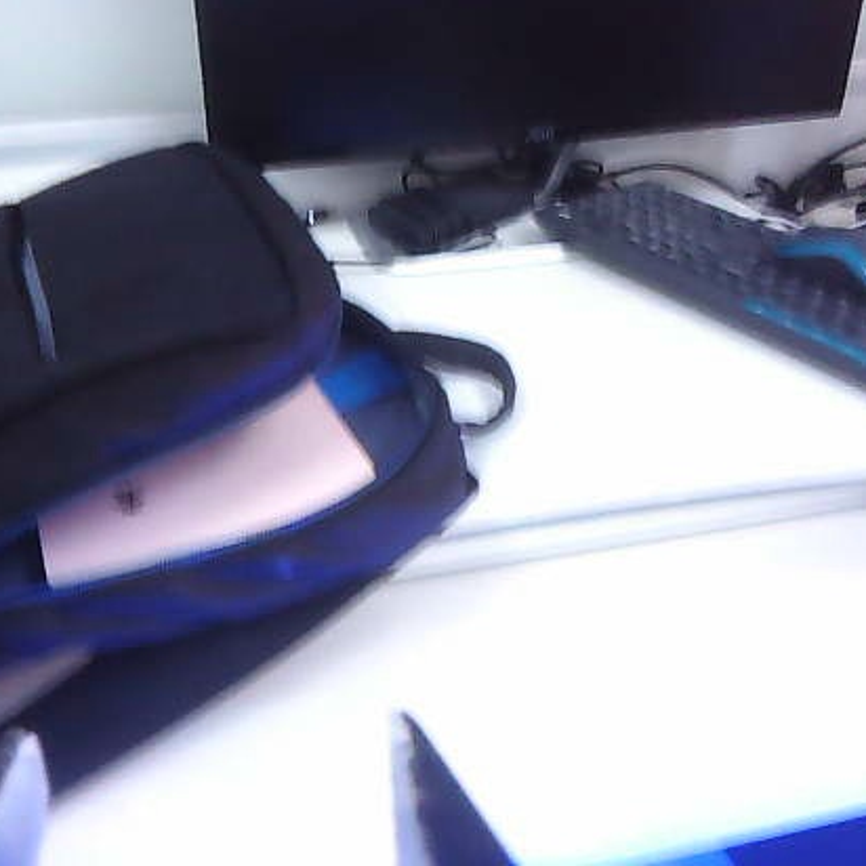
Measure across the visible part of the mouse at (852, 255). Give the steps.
True span ≈ 3.7 cm
Edges: (844, 283), (860, 231)
Apparent span = √((860 − 844)² + (283 − 231)²) = 54 px
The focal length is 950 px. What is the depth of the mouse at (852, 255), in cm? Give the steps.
Distance = focal length × true span / apparent span = 950 × 3.7 / 54 = 65.1 cm
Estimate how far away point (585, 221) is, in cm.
77.8
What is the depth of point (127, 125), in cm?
82.3
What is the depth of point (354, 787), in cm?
42.4
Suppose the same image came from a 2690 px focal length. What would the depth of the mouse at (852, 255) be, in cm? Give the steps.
Distance = focal length × true span / apparent span = 2690 × 3.7 / 54 = 184.3 cm
